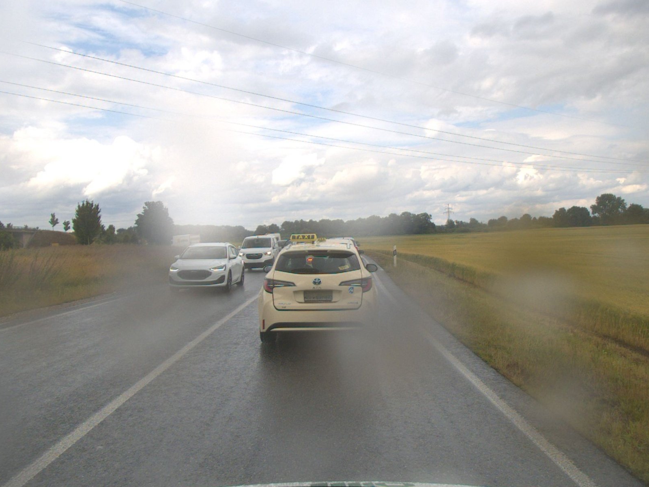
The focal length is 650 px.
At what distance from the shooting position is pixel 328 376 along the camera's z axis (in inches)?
303

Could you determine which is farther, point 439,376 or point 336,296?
point 336,296

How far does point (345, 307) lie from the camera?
873 cm

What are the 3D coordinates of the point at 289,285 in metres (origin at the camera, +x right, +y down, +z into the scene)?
(-0.47, 0.55, 8.88)

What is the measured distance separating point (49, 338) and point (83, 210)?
225 ft

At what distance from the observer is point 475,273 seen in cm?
2916

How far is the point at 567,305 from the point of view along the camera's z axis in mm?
17202

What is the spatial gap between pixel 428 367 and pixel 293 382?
6.19 feet

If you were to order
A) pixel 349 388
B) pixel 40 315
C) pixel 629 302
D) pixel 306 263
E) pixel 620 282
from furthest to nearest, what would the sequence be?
pixel 620 282 → pixel 629 302 → pixel 40 315 → pixel 306 263 → pixel 349 388

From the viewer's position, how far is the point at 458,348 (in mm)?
9175

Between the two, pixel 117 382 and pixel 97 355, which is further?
pixel 97 355

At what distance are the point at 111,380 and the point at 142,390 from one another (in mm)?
572

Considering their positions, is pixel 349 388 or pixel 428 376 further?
pixel 349 388

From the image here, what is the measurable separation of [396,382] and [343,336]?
10.9ft

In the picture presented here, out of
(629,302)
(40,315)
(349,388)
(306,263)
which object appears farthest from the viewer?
(629,302)

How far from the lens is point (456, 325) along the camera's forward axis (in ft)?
37.0

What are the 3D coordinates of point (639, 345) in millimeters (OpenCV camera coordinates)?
(6216, 1919, 12898)

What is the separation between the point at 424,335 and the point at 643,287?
43.2 ft

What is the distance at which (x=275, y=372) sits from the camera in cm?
770

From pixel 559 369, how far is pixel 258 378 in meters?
3.54

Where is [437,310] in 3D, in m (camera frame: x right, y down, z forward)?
(2.34, 1.33, 13.60)

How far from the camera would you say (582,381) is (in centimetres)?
707

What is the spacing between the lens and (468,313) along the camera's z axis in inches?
519
